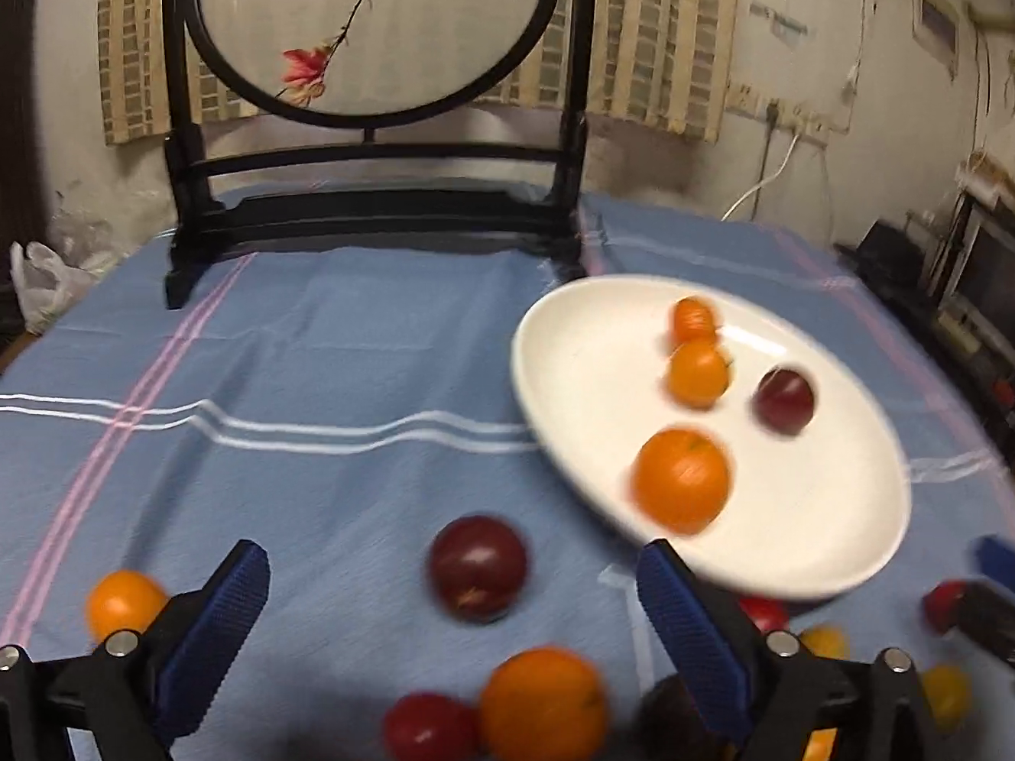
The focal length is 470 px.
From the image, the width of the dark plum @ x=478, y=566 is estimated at 3.5 centimeters.
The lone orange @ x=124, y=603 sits 12.7 centimeters from the camera.
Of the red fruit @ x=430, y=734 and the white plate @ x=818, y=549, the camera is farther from the white plate.
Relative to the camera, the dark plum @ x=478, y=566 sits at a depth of 15.1 centimeters.
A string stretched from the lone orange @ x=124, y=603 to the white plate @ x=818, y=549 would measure 30.3 centimeters.
